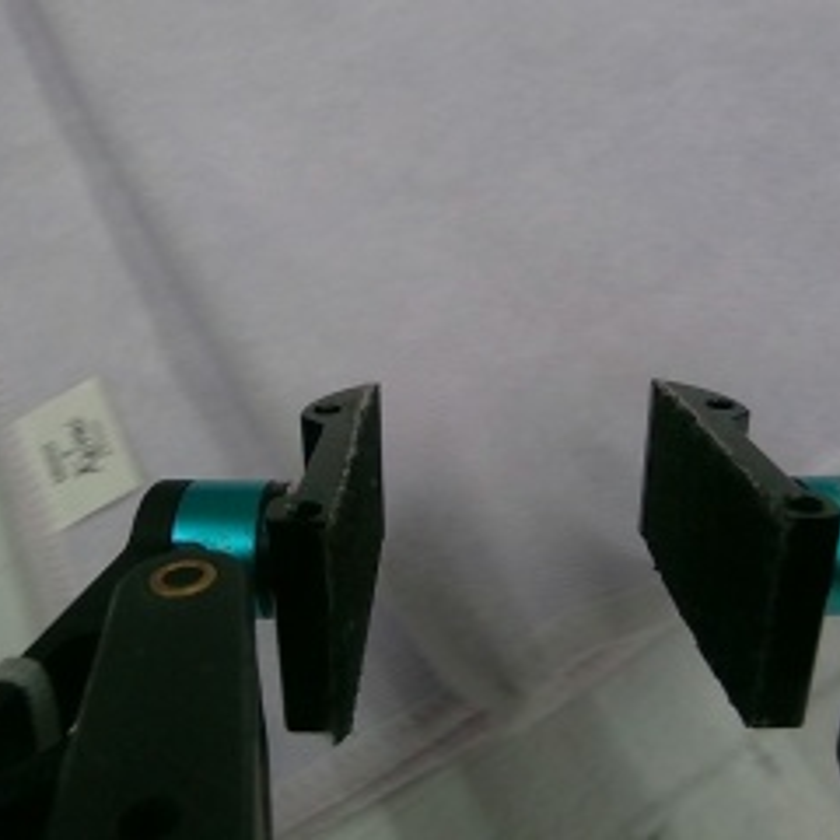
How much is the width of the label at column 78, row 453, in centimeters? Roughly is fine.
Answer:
2 cm
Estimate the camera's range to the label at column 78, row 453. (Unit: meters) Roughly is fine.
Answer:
0.16 m
